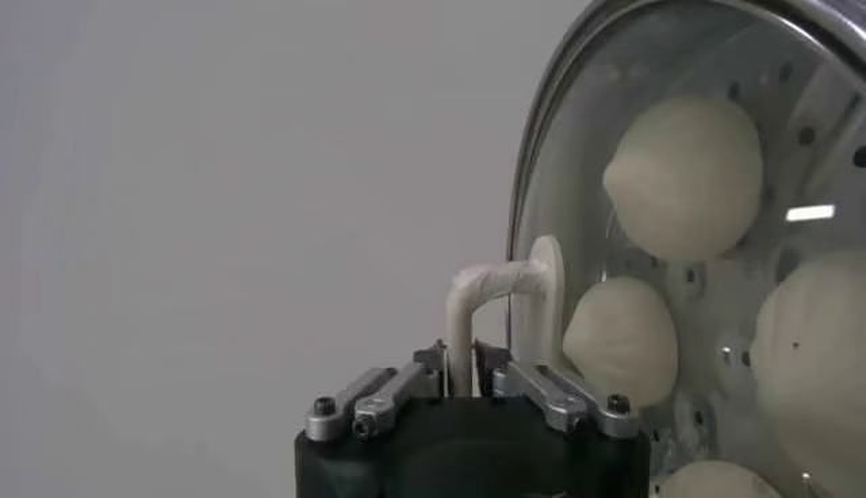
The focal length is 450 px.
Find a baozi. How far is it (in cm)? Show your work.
Location: (686, 176)
Endpoints: (647, 253), (729, 103)
Span in pixels = √((729 - 647)² + (253 - 103)²) = 171 px
Real span ≈ 7.7 cm
Distance = focal length · real span / span in pixels = 450 · 7.7 / 171 = 20.3 cm
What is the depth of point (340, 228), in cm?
48.6
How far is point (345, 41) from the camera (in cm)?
50.9
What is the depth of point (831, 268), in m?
0.133
